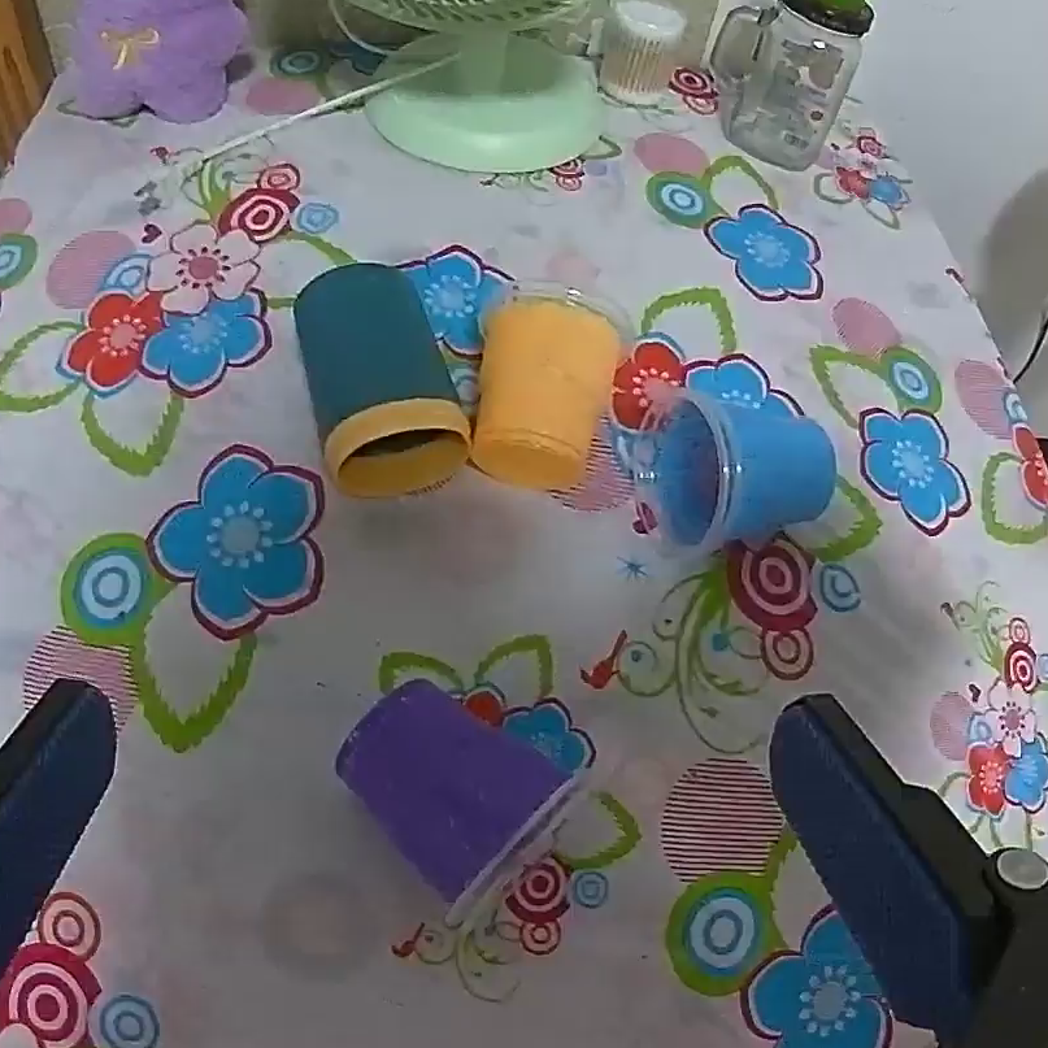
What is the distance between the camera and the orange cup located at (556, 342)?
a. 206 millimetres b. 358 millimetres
b.
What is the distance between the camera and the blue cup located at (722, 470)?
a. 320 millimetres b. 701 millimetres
a.
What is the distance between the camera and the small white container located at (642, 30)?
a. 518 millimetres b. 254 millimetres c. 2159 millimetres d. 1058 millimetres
a.
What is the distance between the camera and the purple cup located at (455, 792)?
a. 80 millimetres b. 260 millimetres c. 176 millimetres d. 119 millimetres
b.
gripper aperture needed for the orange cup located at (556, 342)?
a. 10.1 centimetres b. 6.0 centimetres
b.
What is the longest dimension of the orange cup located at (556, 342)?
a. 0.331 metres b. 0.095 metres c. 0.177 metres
b.
